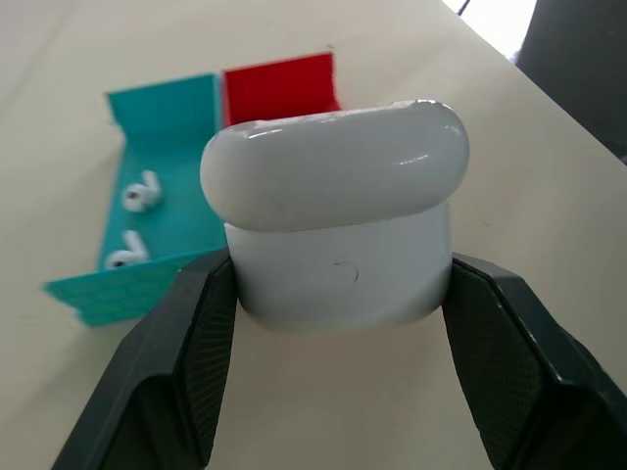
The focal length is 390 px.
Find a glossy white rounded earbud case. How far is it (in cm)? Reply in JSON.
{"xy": [329, 200], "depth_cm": 7.5}
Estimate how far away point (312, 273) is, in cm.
8.3
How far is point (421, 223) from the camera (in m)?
0.082
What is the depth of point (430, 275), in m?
0.085
